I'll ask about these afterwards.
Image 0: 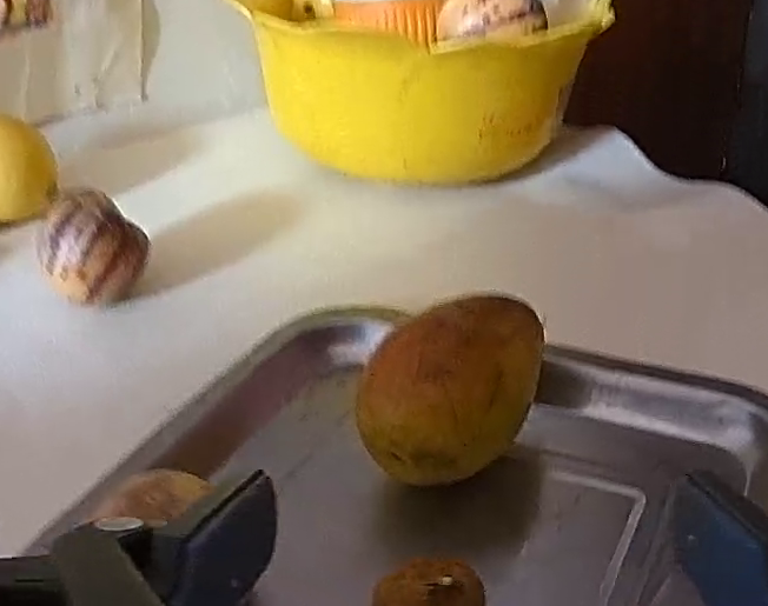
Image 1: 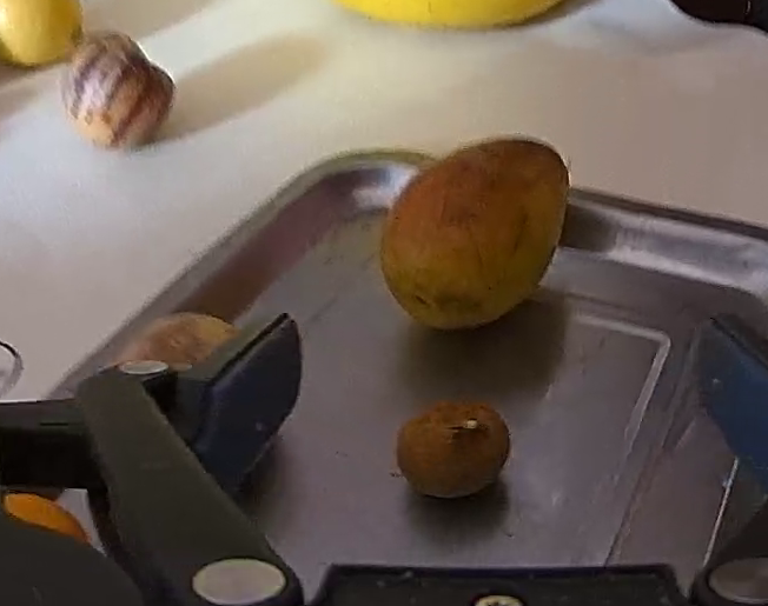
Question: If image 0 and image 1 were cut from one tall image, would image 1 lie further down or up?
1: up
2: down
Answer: 2

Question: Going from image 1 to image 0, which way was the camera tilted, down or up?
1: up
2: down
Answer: 1

